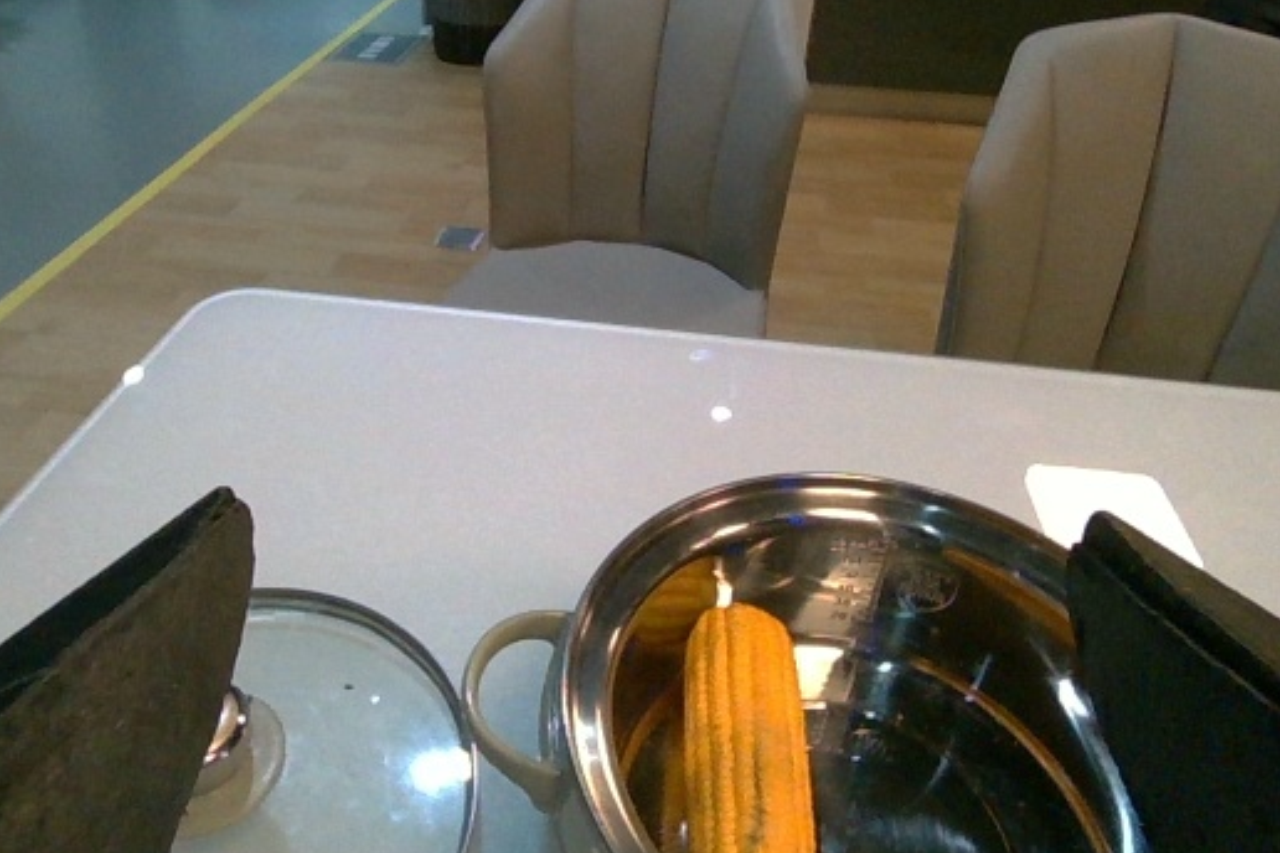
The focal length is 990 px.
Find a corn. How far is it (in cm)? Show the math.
Pixel: (747, 762)
Edges: (685, 757), (806, 754)
Span in the image = sqrt((806 - 685)**2 + (757 - 754)**2) = 121 px
Real span ~ 4.4 cm
Depth = focal length * real span / span in the image = 990 * 4.4 / 121 = 36.0 cm
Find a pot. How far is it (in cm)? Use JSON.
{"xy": [968, 782], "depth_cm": 41.5}
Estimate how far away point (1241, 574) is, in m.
0.605
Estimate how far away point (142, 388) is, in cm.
73.8
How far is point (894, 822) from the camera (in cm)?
41.0
